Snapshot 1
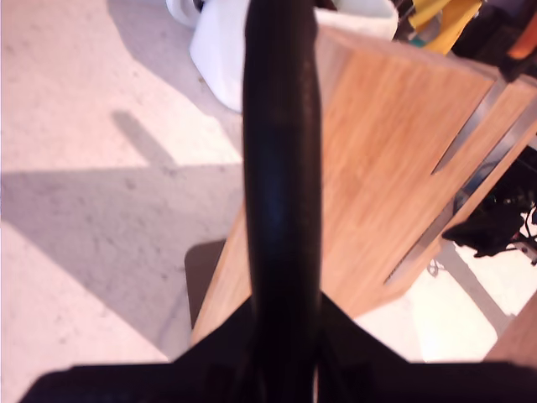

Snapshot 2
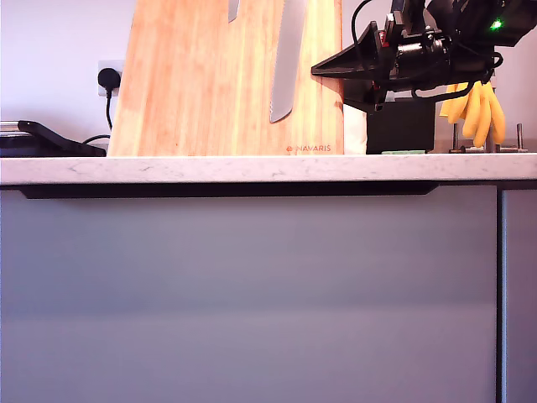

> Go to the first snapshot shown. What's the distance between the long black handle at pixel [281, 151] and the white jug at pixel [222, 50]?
The segment joining the long black handle at pixel [281, 151] and the white jug at pixel [222, 50] has a length of 41.4 cm.
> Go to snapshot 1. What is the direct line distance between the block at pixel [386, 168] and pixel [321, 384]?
Going straight from the block at pixel [386, 168] to pixel [321, 384] covers 16.8 cm.
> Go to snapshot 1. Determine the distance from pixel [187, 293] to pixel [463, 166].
The real-world distance between pixel [187, 293] and pixel [463, 166] is approximately 25.9 cm.
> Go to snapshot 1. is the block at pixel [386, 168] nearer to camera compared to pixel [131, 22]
yes
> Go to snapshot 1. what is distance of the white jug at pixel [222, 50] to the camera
The range from the camera to the white jug at pixel [222, 50] is 44.4 cm.
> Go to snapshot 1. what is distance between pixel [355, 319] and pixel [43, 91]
Pixel [355, 319] and pixel [43, 91] are 40.7 cm apart.
